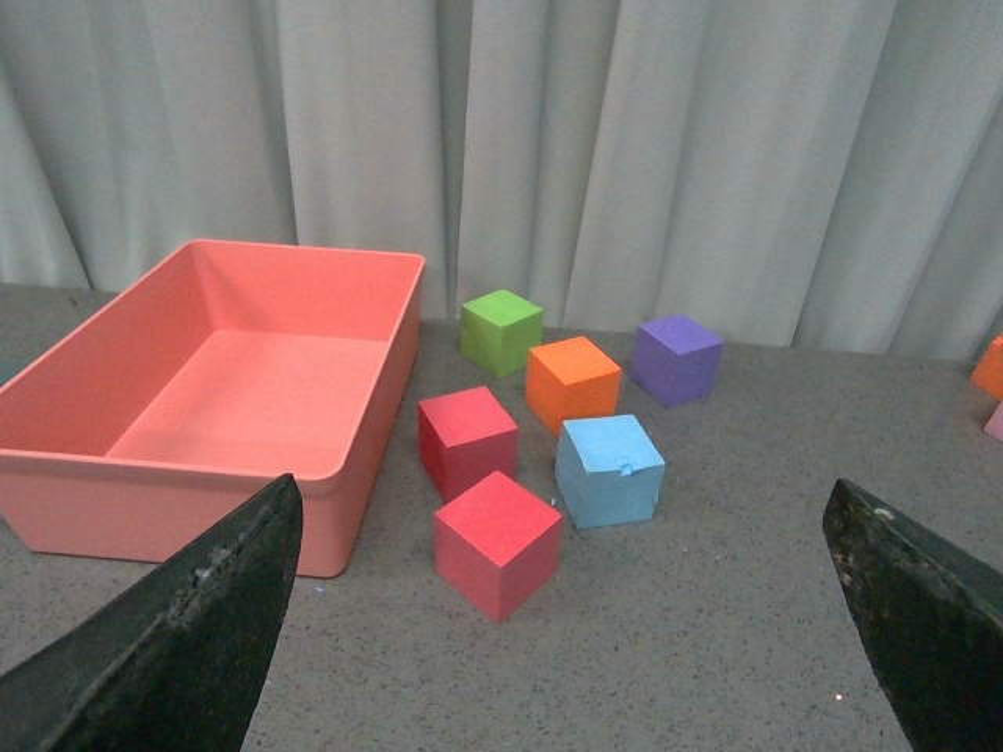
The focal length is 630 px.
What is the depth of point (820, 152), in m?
0.59
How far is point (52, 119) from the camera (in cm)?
66.6
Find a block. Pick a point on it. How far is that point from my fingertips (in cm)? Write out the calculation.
Where the fingertips would meet: pixel (555, 516), depth ~ 10.2 cm
Block: pixel (496, 531), depth ~ 38.2 cm
Ahead = object depth - fingertip depth = 38.2 - 10.2 = 28.0 cm
Right of the fingertips ~ -1.2 cm
Down from the fingertips ~ 6.8 cm
Total distance = sqrt(ahead**2 + right**2 + down**2) = sqrt(28.0**2 + (-1.2)**2 + 6.8**2) = 28.8 cm
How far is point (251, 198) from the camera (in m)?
0.68
